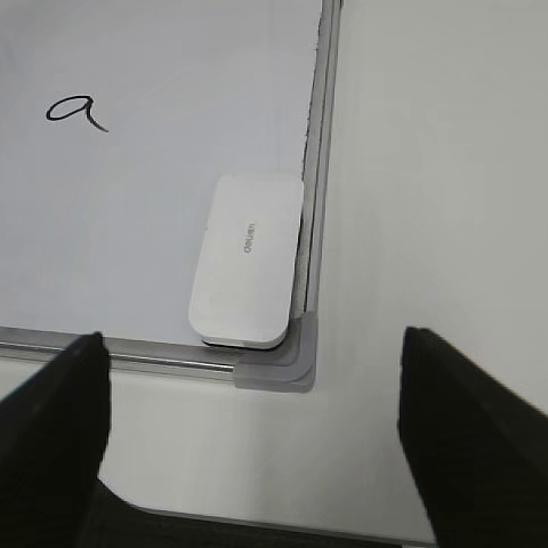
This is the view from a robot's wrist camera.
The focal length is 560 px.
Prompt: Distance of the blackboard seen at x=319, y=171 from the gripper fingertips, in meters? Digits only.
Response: 0.333

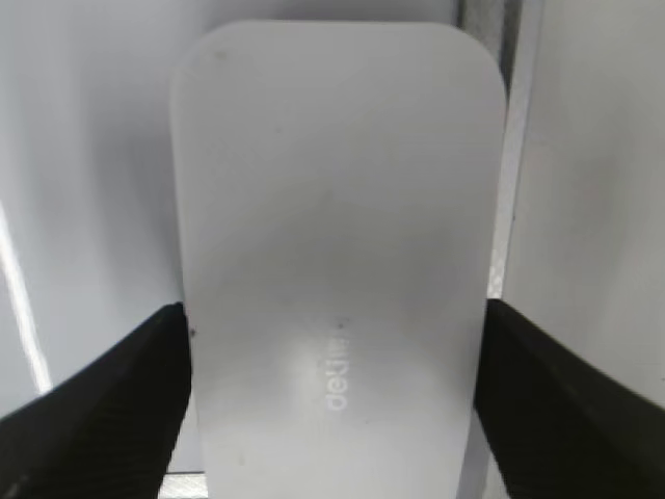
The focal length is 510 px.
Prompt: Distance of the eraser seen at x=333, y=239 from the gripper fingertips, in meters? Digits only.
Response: 0.030

